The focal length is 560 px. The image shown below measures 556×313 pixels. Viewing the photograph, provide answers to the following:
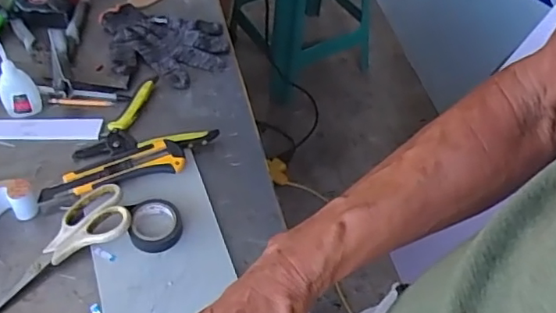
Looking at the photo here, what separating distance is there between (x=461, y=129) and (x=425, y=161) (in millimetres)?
36

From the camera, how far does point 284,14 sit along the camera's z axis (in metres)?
1.690

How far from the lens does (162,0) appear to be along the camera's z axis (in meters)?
0.871

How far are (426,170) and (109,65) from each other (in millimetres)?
521

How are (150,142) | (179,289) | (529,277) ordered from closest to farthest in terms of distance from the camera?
(529,277) < (179,289) < (150,142)

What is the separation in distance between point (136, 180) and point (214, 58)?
0.239 m

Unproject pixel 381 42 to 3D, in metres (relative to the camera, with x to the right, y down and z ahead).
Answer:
(0.341, -0.378, 1.874)

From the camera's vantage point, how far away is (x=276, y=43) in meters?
1.692

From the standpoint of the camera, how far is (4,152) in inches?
26.35

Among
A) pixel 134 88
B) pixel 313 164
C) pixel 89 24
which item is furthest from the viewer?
pixel 313 164

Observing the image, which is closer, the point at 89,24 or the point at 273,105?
the point at 89,24

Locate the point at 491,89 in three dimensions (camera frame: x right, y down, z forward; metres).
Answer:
(0.151, -0.048, 0.406)

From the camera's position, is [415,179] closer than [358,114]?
Yes

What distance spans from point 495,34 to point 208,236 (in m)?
1.541

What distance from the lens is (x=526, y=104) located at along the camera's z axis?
39.8 cm

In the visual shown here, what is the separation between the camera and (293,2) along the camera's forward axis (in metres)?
1.688

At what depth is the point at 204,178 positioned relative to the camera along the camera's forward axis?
2.170ft

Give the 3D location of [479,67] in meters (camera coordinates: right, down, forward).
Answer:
(0.664, -0.294, 1.883)

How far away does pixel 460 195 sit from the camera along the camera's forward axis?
0.398 meters

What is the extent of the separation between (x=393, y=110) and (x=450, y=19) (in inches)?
13.71

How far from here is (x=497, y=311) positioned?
0.291 meters

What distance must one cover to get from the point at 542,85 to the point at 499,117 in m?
0.034

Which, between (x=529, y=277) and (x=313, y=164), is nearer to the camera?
(x=529, y=277)
